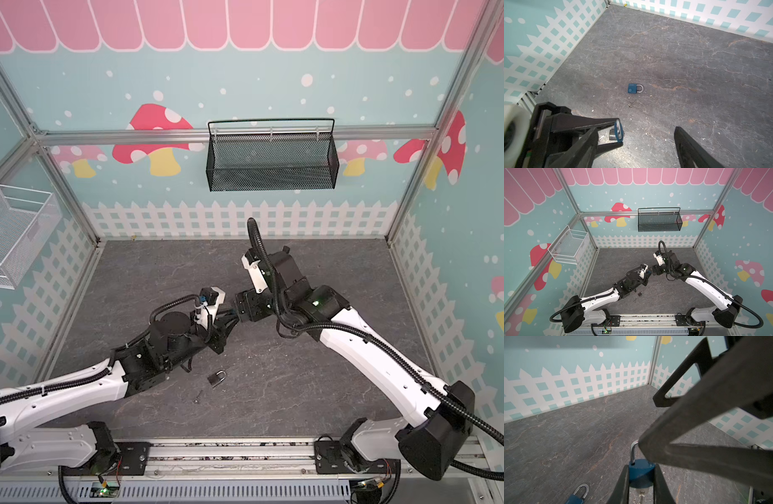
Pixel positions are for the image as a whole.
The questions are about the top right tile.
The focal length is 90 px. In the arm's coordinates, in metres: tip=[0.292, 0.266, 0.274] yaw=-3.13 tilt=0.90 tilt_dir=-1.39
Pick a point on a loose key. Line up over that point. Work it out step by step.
Loose key: at (632, 104)
Where the gripper would land: (651, 127)
Offset right in the picture ≈ -0.069 m
Offset up in the picture ≈ 0.080 m
Picture right, in the arm's axes = (cos(yaw), sin(yaw)) = (cos(-3.13), sin(-3.13)) = (-1.000, -0.012)
Picture up, in the arm's axes = (-sin(yaw), cos(yaw)) = (0.012, -1.000)
Move = offset right × picture right + offset up × picture up = -0.069 × (-1.000, -0.012) + 0.080 × (0.012, -1.000) = (0.070, -0.079) m
Goal = tip + move = (0.292, 0.266) + (0.070, -0.079) = (0.362, 0.187) m
Distance to move = √(0.070² + (-0.079)²) = 0.106 m
Lined up already (within 0.02 m)? 0.106 ≥ 0.02, so no
